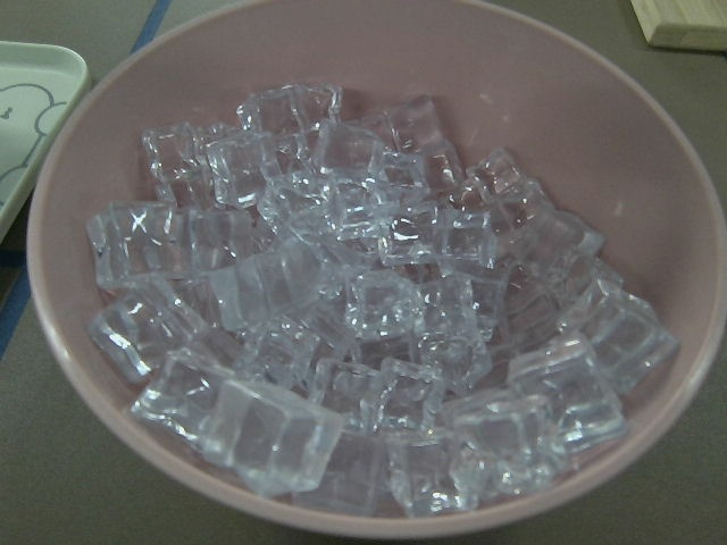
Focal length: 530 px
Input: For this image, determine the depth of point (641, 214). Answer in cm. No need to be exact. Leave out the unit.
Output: 19
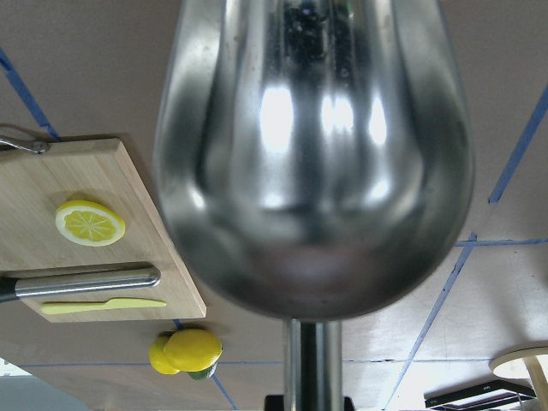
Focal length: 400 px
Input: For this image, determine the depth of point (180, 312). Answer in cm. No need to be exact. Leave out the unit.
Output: 56
